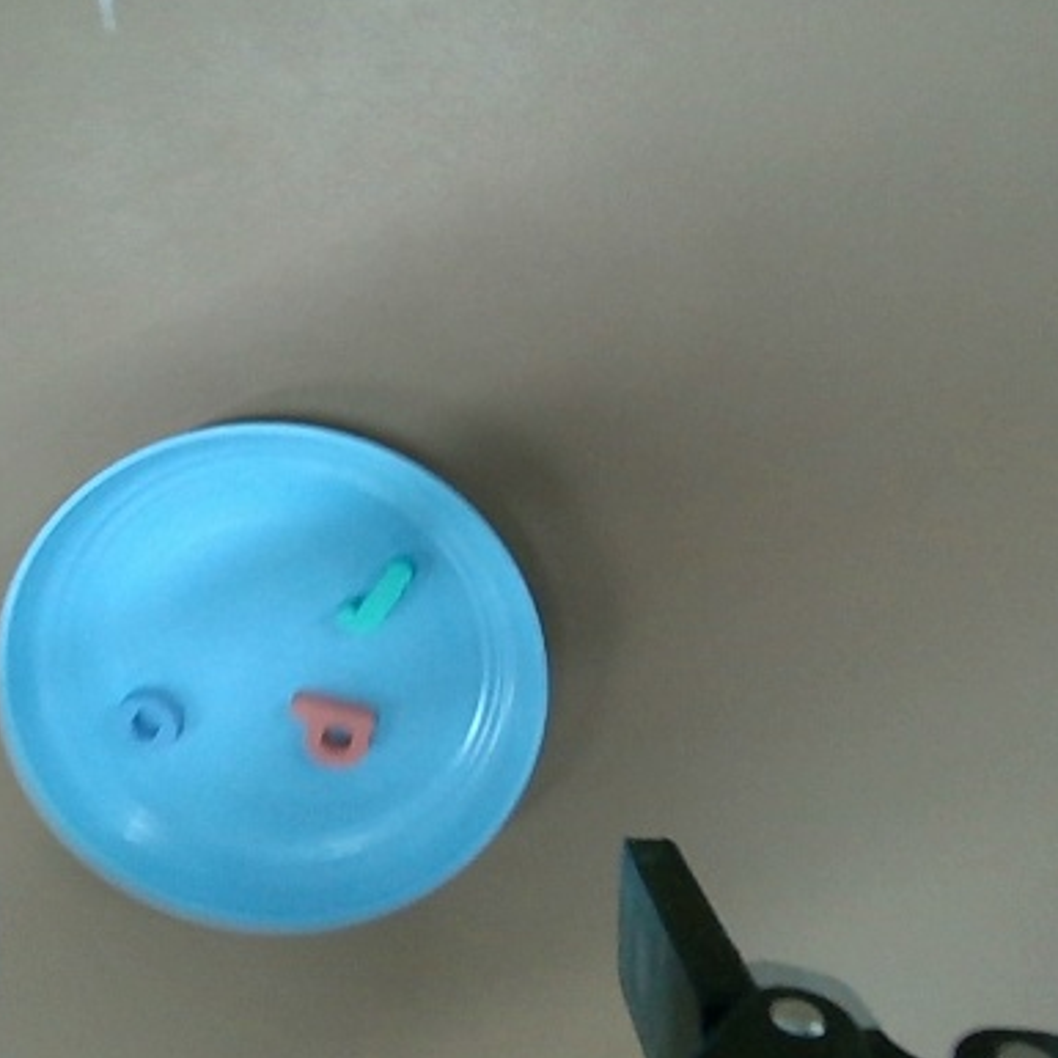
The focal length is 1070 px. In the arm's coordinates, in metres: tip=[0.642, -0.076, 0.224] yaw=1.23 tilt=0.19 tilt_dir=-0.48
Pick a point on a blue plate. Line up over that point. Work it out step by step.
Blue plate: pixel (207, 586)
Where the gripper would land: (362, 473)
Gap right in the image ≈ -0.057 m
Gap up in the image ≈ -0.045 m
Image right, in the arm's axes = (cos(yaw), sin(yaw)) = (cos(1.23), sin(1.23)) = (0.334, 0.942)
Image up, in the arm's axes = (-sin(yaw), cos(yaw)) = (-0.942, 0.334)
Move = gap right × image right + gap up × image up = -0.057 × (0.334, 0.942) + (-0.045) × (-0.942, 0.334) = (0.023, -0.069) m
Goal = tip + move = (0.642, -0.076) + (0.023, -0.069) = (0.665, -0.145) m
Length of the move = √(0.023² + (-0.069)²) = 0.073 m
Lined up already (within 0.02 m)? 0.073 ≥ 0.02, so no
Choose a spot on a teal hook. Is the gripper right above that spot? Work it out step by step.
Teal hook: pixel (375, 597)
Where the gripper would land: (362, 473)
Gap right in the image ≈ 0.004 m
Gap up in the image ≈ -0.046 m
Image right, in the arm's axes = (cos(yaw), sin(yaw)) = (cos(1.23), sin(1.23)) = (0.334, 0.942)
Image up, in the arm's axes = (-sin(yaw), cos(yaw)) = (-0.942, 0.334)
Move = gap right × image right + gap up × image up = 0.004 × (0.334, 0.942) + (-0.046) × (-0.942, 0.334) = (0.045, -0.012) m
Goal = tip + move = (0.642, -0.076) + (0.045, -0.012) = (0.687, -0.088) m
Length of the move = √(0.045² + (-0.012)²) = 0.047 m
Lined up (within 0.02 m)? 0.047 ≥ 0.02, so no
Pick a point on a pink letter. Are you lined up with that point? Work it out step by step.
Pink letter: pixel (336, 732)
Where the gripper would land: (362, 473)
Gap right in the image ≈ -0.012 m
Gap up in the image ≈ -0.103 m
Image right, in the arm's axes = (cos(yaw), sin(yaw)) = (cos(1.23), sin(1.23)) = (0.334, 0.942)
Image up, in the arm's axes = (-sin(yaw), cos(yaw)) = (-0.942, 0.334)
Move = gap right × image right + gap up × image up = -0.012 × (0.334, 0.942) + (-0.103) × (-0.942, 0.334) = (0.093, -0.046) m
Goal = tip + move = (0.642, -0.076) + (0.093, -0.046) = (0.735, -0.122) m
Length of the move = √(0.093² + (-0.046)²) = 0.104 m
Lined up (within 0.02 m)? 0.104 ≥ 0.02, so no
